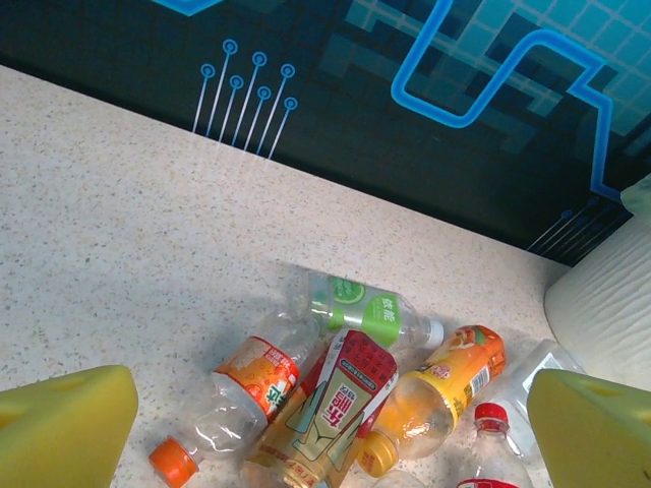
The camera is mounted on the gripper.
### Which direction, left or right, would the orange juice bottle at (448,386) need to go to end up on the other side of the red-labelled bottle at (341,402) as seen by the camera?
left

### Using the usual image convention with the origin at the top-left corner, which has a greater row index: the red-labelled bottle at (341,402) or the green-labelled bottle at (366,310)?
the red-labelled bottle

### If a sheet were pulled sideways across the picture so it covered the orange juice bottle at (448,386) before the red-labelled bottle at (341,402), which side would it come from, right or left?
right

